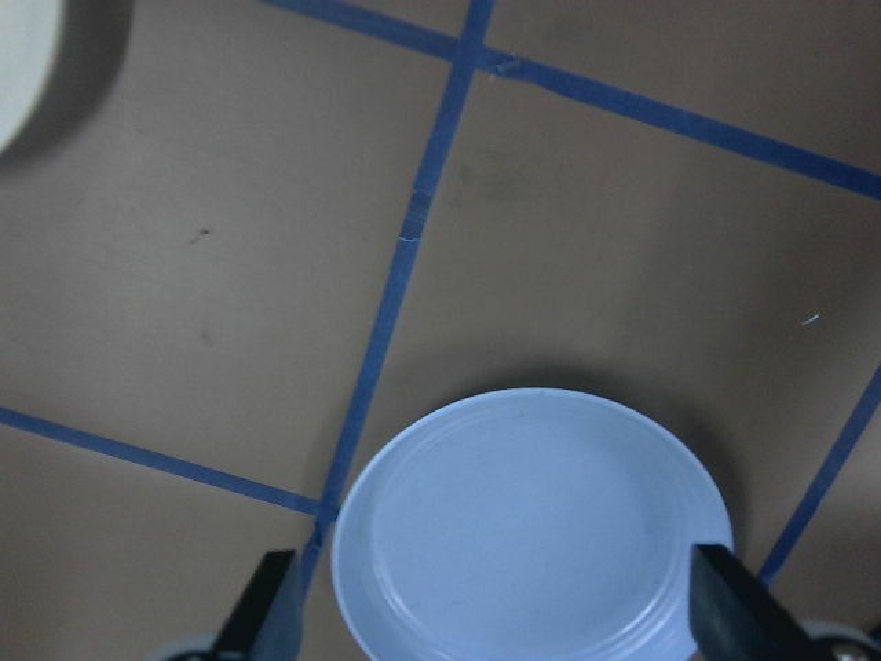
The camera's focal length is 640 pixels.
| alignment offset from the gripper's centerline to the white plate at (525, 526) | 0.030 m to the right, 0.062 m down |
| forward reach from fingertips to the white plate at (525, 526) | 0.173 m |
